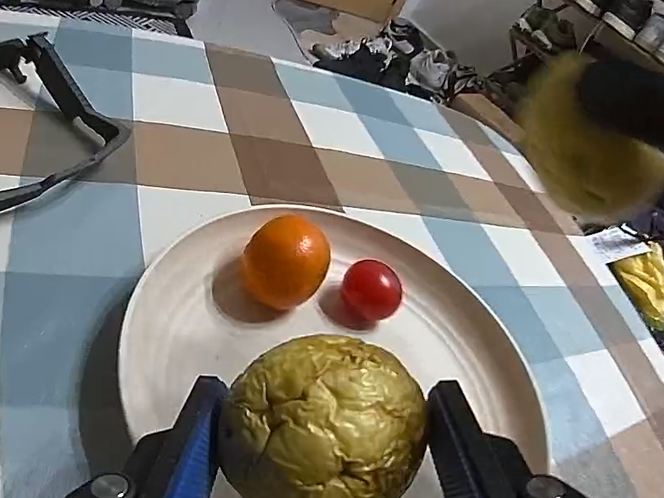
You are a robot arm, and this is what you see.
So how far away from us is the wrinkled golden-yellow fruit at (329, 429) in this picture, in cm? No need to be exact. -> 9 centimetres
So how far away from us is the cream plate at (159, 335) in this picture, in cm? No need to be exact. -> 19 centimetres
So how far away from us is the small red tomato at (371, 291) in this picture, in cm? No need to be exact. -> 24 centimetres
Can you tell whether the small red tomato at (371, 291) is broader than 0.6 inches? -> yes
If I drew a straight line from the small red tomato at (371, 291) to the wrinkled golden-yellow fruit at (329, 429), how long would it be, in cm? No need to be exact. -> 15 centimetres
